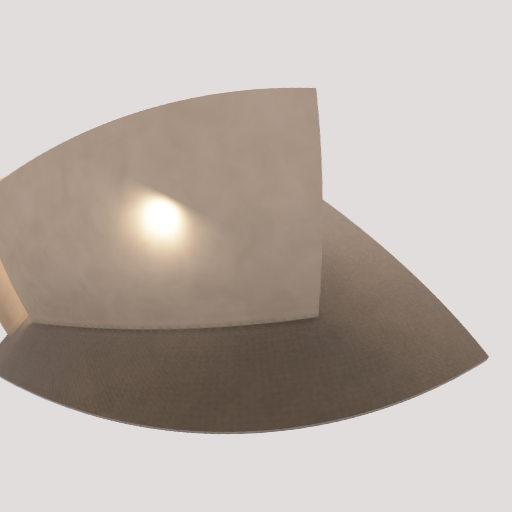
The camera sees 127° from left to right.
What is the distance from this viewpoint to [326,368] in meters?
1.615

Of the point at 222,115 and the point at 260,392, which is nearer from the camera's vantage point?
the point at 222,115

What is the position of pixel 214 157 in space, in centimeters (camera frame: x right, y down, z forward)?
(-29.0, -68.9, 149.9)

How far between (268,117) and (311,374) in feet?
6.249

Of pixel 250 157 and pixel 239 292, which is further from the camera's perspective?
pixel 239 292

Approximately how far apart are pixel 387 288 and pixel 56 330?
4.224 m

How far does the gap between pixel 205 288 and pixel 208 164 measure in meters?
1.041

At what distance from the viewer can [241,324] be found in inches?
85.64

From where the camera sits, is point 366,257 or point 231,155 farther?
point 366,257

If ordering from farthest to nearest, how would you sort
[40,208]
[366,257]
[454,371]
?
[366,257] → [40,208] → [454,371]

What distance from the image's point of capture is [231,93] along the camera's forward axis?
1.297 metres

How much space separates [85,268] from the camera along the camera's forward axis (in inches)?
72.69

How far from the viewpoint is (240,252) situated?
1.833 meters

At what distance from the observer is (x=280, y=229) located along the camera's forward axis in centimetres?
175.8

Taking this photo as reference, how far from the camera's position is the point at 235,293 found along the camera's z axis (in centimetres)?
200.7

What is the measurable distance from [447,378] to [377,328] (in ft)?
2.768

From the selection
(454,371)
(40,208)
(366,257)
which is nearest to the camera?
(454,371)

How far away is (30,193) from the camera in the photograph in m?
1.455

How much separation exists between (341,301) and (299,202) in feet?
4.131

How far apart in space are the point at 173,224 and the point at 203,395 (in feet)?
4.383

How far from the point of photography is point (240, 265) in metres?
1.885

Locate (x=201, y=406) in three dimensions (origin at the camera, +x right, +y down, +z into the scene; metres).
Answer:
(-0.397, 1.096, 1.403)

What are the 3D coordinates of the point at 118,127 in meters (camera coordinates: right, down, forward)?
(-1.033, -0.966, 1.333)
